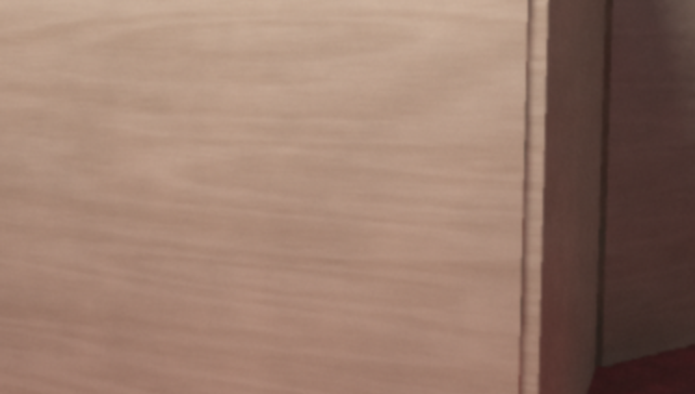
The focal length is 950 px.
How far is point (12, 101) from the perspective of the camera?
0.47m

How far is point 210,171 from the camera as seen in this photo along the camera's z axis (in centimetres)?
43.9

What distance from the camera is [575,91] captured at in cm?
48.8

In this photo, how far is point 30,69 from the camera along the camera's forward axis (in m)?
0.47

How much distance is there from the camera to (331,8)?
41.0cm
